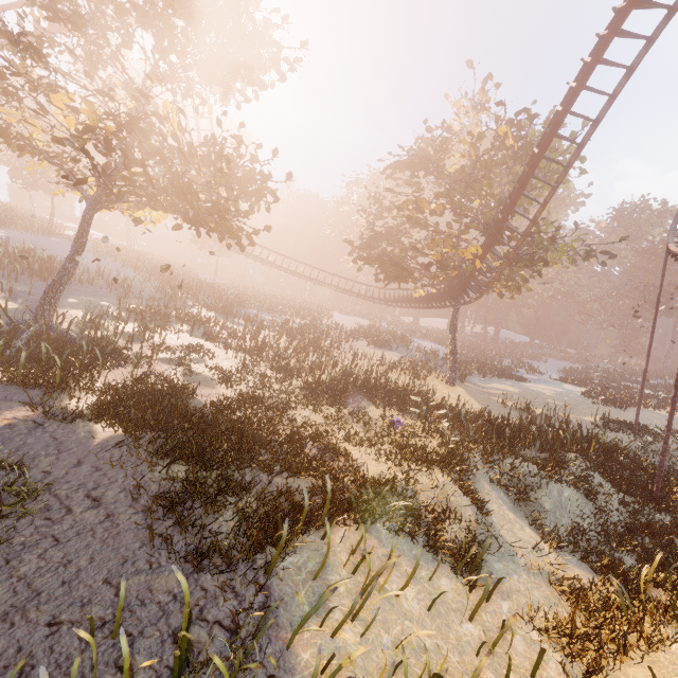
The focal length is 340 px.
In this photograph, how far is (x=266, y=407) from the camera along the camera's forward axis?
12.8 m

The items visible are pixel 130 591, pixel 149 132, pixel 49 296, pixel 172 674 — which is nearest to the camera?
pixel 172 674

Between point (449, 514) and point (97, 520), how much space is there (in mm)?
8059

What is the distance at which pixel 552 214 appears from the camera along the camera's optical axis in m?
67.6

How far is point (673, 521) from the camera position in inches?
486

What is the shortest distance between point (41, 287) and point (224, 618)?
21.3 metres

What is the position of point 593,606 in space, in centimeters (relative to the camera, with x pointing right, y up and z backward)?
(605, -636, -805)

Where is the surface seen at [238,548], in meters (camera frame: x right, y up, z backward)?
(-1.84, -3.85, -6.23)

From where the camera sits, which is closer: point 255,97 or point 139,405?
point 139,405

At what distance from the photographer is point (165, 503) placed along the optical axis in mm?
6598

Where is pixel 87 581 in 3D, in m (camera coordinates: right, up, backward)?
(-3.69, -3.55, -4.97)

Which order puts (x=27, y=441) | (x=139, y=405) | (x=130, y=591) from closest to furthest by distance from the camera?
(x=130, y=591), (x=27, y=441), (x=139, y=405)

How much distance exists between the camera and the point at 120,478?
23.8 feet

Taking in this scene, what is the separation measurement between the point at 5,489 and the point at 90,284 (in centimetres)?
1998

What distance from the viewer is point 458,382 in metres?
27.9

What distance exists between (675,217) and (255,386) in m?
24.6

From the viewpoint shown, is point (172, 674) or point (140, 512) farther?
point (140, 512)

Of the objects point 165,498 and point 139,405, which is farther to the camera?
point 139,405

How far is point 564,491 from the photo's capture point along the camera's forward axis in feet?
38.8

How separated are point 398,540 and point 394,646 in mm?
2510

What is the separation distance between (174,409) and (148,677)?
287 inches

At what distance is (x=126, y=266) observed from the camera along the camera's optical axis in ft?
101

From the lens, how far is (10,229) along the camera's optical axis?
30.1 metres
